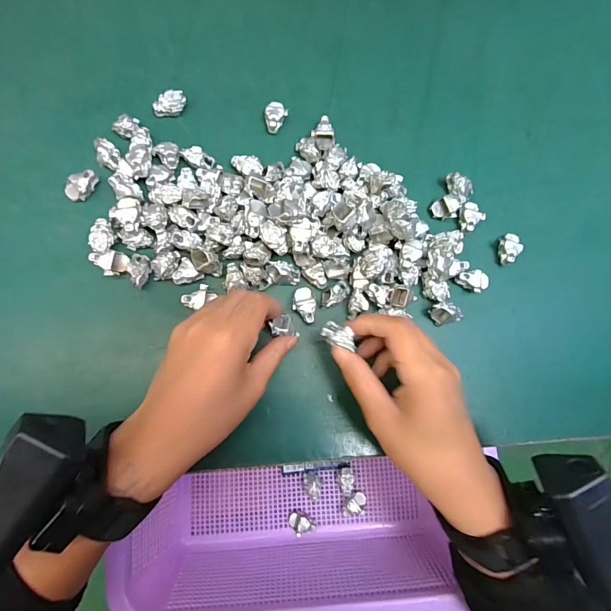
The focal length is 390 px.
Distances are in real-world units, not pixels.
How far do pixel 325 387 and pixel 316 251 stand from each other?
99 mm

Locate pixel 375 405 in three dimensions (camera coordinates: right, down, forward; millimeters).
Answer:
(41, 58, 225)

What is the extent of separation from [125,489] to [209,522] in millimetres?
200

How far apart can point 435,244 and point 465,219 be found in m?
0.040

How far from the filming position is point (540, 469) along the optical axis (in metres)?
0.215

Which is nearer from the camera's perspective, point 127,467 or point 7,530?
point 7,530

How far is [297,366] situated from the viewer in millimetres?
284

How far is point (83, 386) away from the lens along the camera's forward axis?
0.274m

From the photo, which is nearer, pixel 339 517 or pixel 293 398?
pixel 293 398

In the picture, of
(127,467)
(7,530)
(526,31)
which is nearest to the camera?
(7,530)

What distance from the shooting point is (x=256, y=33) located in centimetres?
32.2

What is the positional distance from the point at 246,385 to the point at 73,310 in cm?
15.5

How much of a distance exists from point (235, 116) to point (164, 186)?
0.085m

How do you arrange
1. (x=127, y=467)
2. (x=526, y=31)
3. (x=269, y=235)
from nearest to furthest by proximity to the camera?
1. (x=127, y=467)
2. (x=269, y=235)
3. (x=526, y=31)

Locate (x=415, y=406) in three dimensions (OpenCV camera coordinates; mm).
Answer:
(60, 55, 211)

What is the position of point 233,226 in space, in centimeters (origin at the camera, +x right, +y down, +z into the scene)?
(-5.3, -5.8, 28.2)

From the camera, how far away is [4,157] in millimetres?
299

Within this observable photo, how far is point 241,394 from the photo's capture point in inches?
8.69

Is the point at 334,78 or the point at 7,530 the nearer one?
the point at 7,530

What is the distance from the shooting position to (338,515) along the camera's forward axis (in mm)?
362

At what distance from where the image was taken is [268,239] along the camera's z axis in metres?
0.268

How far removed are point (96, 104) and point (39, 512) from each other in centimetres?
28.9

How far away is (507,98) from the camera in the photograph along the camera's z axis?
330 millimetres
